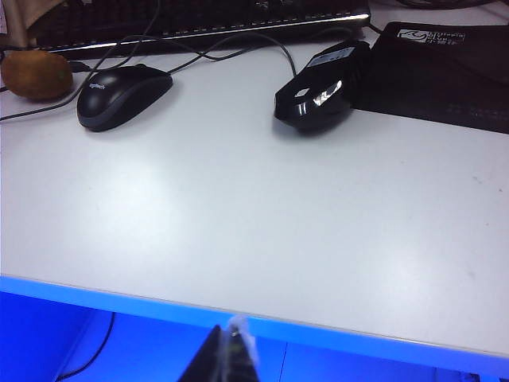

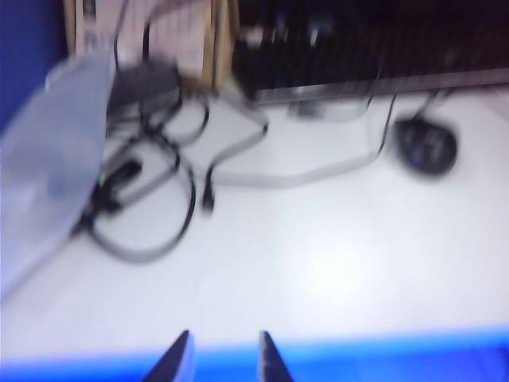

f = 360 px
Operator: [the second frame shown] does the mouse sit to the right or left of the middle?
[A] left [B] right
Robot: B
